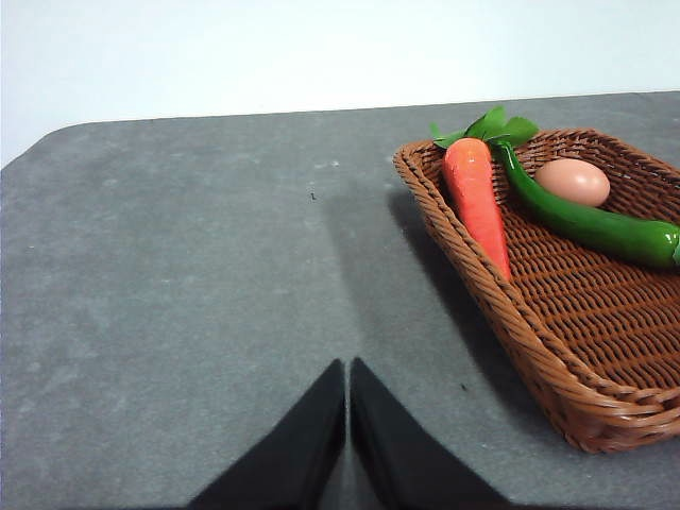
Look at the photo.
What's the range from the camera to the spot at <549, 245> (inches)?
14.4
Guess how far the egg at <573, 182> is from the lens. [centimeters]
38.9
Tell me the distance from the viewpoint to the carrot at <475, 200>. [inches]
13.7
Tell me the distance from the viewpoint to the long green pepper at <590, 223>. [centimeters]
35.2
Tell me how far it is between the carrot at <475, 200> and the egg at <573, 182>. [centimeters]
10.0
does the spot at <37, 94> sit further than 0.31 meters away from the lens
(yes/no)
Yes.
